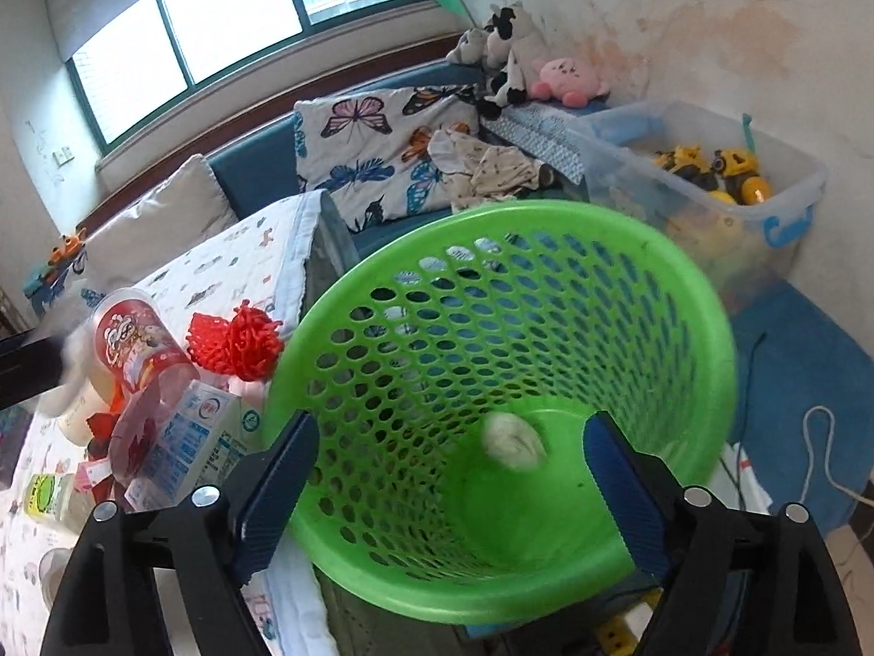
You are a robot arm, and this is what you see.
Query: Which is closest to the camera between the crumpled paper ball and the red snack cup? Return JSON.
Result: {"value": "red snack cup"}
Query: Which is closest to the camera between the milk carton and the patterned tablecloth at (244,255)? Return JSON.
Result: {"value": "milk carton"}
Query: Width of the crumpled paper ball greater than 3.9 in? Return JSON.
Result: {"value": false}
